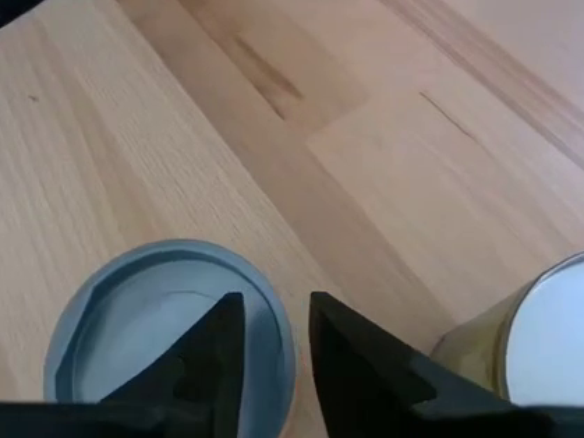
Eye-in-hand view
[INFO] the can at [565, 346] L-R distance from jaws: 66mm to the right
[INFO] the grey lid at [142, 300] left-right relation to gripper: left
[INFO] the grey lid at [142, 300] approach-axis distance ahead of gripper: 17mm
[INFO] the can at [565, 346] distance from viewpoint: 102mm
